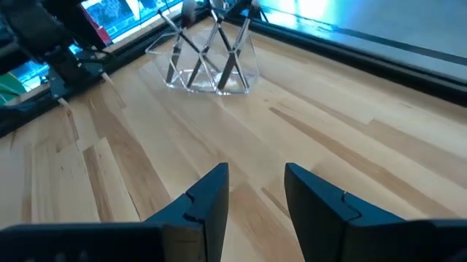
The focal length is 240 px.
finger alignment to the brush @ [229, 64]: Left: 2.4 centimetres and up: 2.3 centimetres
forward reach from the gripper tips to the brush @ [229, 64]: 28.8 centimetres
